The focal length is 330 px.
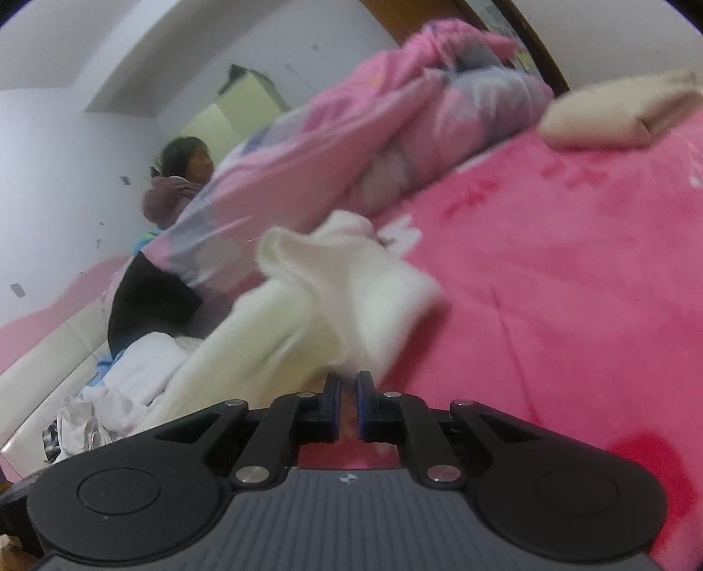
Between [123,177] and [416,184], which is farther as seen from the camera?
[123,177]

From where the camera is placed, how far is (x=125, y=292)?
2.081 feet

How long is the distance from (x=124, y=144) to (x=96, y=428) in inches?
95.50

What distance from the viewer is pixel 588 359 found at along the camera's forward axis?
119 mm

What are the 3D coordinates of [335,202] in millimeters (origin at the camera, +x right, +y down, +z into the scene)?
(-31, -209, 671)

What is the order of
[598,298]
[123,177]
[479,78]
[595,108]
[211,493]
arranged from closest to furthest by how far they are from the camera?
[211,493], [598,298], [595,108], [479,78], [123,177]

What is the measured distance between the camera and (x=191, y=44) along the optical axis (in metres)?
1.984

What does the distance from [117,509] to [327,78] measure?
9.047ft

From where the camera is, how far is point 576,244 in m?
0.190

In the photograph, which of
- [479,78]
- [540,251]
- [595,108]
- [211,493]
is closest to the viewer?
[211,493]

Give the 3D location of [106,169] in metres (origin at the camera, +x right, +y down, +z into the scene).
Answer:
(-1.647, -0.896, 1.635)

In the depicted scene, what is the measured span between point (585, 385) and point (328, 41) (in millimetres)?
2819

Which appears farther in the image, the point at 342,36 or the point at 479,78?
the point at 342,36

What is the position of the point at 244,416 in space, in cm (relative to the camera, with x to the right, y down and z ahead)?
(-2.9, 3.2, 8.4)

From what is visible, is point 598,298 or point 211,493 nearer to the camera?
point 211,493

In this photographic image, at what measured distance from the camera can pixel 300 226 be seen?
2.099 feet

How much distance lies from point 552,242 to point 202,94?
3.024 m

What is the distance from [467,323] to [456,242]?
0.163 m

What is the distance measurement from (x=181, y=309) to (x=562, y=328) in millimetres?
686

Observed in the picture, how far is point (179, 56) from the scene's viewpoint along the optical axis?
2.039 metres

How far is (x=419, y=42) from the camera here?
66.9 centimetres

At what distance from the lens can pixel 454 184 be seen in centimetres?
55.6

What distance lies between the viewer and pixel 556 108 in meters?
0.362
